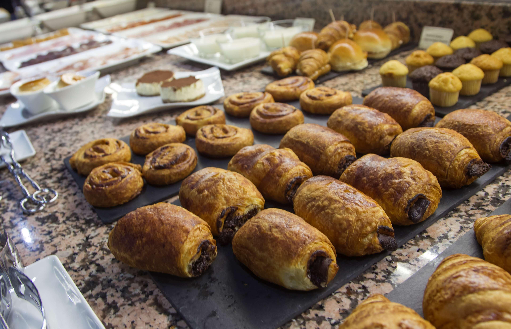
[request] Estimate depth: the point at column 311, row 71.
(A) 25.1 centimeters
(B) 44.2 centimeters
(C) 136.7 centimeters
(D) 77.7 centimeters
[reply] D
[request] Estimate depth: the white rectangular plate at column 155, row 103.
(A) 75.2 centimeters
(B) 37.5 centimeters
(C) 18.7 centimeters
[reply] A
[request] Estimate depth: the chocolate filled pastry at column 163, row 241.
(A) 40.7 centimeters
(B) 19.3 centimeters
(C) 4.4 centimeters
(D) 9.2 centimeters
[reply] A
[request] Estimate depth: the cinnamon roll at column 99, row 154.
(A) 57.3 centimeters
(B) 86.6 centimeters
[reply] A
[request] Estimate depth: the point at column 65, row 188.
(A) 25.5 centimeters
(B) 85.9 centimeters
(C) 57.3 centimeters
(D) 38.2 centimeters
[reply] C
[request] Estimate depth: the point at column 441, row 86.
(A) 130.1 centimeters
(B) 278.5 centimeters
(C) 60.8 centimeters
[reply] C
